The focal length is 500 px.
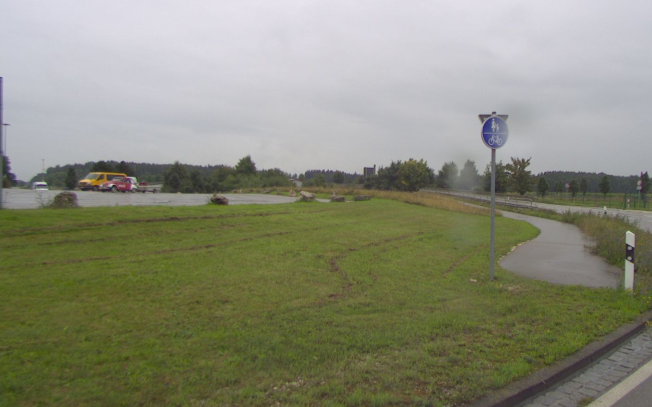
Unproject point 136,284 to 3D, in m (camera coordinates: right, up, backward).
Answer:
(-2.52, -1.05, -6.89)

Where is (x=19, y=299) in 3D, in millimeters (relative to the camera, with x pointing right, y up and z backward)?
(-3488, -1063, -5987)

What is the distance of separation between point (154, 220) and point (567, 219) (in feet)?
82.0

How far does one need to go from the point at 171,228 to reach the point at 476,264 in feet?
22.1

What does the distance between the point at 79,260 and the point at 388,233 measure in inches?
336

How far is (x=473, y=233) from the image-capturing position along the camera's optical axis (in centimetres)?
1756

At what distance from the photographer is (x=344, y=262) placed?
31.8ft

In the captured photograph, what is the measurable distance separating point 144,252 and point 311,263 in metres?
2.90

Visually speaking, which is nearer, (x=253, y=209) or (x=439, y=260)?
(x=439, y=260)

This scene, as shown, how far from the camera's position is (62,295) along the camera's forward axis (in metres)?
6.27

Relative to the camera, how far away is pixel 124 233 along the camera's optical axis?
1020 centimetres

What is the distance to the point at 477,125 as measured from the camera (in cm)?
920

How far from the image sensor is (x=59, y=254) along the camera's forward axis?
8245 millimetres

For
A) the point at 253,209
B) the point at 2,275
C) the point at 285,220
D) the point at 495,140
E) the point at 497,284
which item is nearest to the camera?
the point at 2,275

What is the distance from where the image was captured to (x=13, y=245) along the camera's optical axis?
8694mm

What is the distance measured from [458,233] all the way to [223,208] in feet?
26.1

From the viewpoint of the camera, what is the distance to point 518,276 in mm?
9142

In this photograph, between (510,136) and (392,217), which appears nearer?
(510,136)

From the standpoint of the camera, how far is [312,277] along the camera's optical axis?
8156 millimetres

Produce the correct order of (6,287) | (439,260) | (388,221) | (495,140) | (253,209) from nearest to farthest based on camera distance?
(6,287) → (495,140) → (439,260) → (253,209) → (388,221)

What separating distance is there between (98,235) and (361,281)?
5.21 metres

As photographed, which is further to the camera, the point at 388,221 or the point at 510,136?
the point at 388,221

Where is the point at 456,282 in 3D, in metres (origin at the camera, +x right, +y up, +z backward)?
(2.43, -1.41, -9.00)
